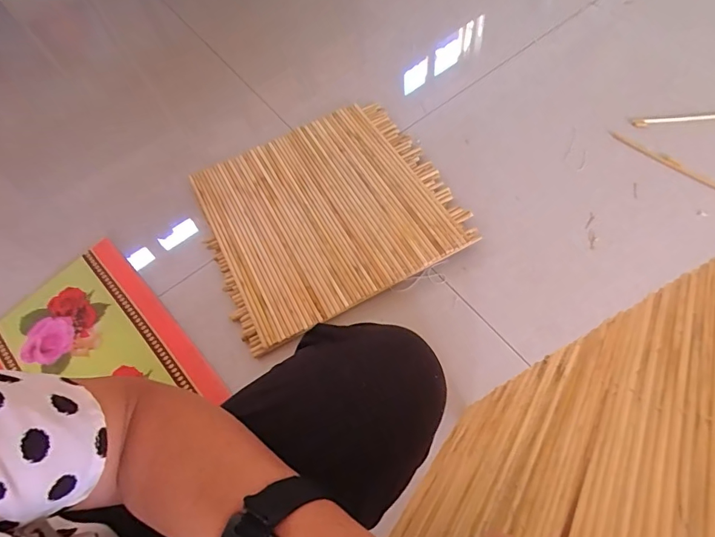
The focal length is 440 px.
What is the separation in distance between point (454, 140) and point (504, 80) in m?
0.200

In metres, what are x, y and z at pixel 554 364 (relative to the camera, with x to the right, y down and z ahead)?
(0.231, 0.113, 0.523)

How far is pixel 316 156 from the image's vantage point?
101.6cm

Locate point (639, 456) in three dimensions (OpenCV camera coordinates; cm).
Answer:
(18.7, 12.5, 29.5)

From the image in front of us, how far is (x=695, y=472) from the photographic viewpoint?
251 mm

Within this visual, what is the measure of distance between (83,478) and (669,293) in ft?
1.599

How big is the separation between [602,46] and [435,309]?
0.855 m

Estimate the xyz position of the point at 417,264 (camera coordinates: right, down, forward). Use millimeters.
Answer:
(111, -7, 821)

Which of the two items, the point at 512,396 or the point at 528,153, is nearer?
the point at 512,396

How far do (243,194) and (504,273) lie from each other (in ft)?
1.898

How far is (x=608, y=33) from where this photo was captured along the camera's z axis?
3.786ft

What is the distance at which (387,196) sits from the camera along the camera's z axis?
914 mm

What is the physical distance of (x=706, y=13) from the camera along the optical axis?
3.800ft

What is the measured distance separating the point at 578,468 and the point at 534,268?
553mm

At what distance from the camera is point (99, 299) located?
88.5cm

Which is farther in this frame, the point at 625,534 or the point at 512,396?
the point at 512,396

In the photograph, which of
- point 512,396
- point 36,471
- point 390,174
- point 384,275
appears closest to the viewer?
point 36,471

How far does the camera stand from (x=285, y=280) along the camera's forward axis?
844 mm

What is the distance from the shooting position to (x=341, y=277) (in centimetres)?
83.7

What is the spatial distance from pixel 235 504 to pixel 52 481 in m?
0.101

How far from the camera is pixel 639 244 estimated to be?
0.825 m

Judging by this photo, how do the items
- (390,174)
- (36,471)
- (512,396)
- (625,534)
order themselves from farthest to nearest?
(390,174) → (512,396) → (625,534) → (36,471)

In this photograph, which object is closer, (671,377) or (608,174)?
(671,377)
